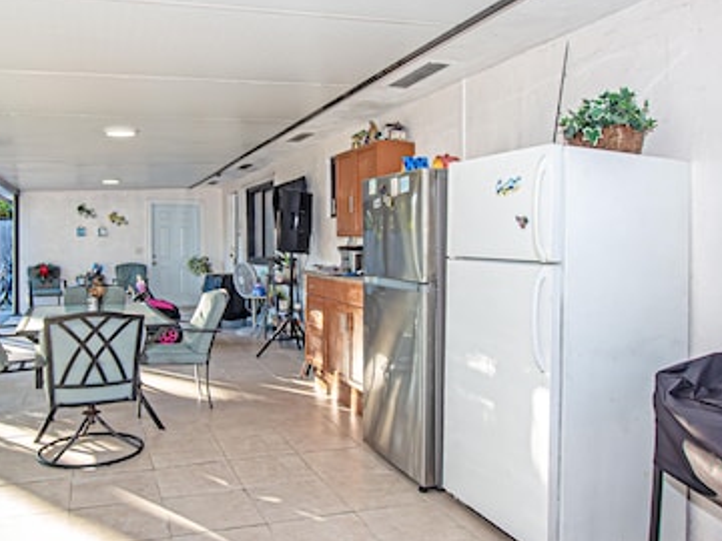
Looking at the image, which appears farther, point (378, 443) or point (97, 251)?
point (97, 251)

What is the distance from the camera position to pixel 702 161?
2.90 m

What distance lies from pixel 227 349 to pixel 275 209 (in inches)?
69.3

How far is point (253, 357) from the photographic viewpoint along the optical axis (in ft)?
23.8

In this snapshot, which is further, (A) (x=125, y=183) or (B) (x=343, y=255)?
(A) (x=125, y=183)

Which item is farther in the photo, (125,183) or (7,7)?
(125,183)

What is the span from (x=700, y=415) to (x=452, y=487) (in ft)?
4.81

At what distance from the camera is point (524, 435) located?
2785 millimetres

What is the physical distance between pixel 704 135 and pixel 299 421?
3071 millimetres

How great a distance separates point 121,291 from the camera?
619 cm

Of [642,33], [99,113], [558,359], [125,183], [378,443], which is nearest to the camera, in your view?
[558,359]

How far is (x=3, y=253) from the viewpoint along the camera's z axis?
13.0m

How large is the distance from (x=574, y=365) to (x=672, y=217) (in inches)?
29.8

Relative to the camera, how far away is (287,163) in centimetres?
816

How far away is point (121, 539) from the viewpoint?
2.76 meters

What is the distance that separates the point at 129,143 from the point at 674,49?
523 cm

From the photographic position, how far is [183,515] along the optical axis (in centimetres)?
304

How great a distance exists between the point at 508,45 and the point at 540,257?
1.58 meters

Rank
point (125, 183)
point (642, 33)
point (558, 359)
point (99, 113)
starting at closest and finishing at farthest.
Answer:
1. point (558, 359)
2. point (642, 33)
3. point (99, 113)
4. point (125, 183)

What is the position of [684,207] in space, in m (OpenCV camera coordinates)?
(1.31, -0.25, 2.92)

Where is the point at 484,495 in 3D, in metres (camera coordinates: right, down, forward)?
(0.55, 1.02, 3.05)

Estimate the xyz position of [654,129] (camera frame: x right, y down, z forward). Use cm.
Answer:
(126, -61, 310)

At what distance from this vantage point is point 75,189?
11.5 meters
